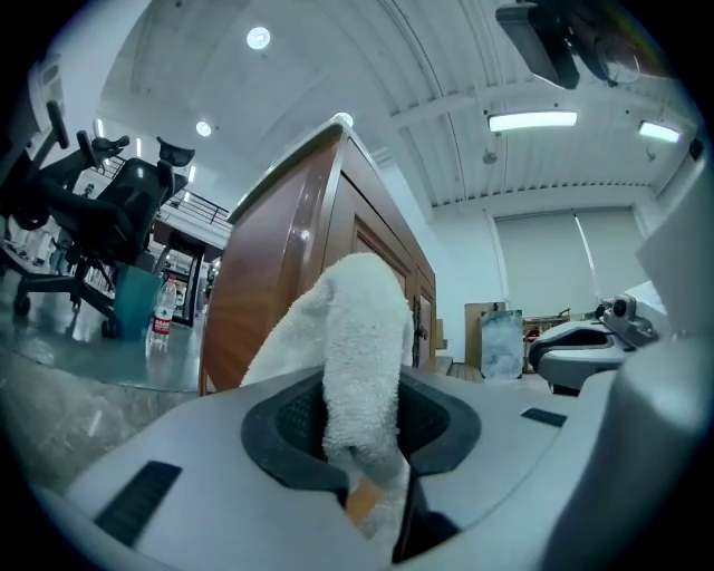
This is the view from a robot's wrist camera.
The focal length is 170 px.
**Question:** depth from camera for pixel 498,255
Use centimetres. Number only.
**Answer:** 243.3

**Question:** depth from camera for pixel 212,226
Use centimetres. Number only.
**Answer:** 468.4

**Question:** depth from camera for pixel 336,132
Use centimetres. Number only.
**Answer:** 17.5

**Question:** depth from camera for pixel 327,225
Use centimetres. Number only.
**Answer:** 14.4

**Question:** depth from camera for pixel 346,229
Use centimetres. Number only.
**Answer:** 16.7

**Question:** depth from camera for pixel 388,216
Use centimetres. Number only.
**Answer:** 26.5

